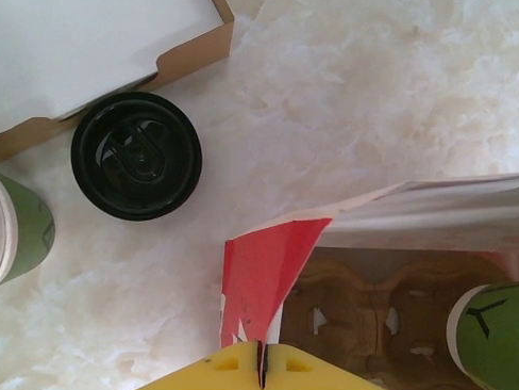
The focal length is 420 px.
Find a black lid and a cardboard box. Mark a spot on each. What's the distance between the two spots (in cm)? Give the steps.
Black lid: pixel (135, 148), depth ≈ 30.6 cm
Cardboard box: pixel (199, 52), depth ≈ 30.6 cm
Difference across the image ≈ 8.4 cm
Depth difference = 30.6 - 30.6 = 0.0 cm
Distance = sqrt(difference across the image^2 + depth difference^2) = sqrt(8.4^2 + 0.0^2) = 8.4 cm
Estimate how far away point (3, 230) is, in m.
0.21
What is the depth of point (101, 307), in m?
0.32
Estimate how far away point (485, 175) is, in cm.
36.7
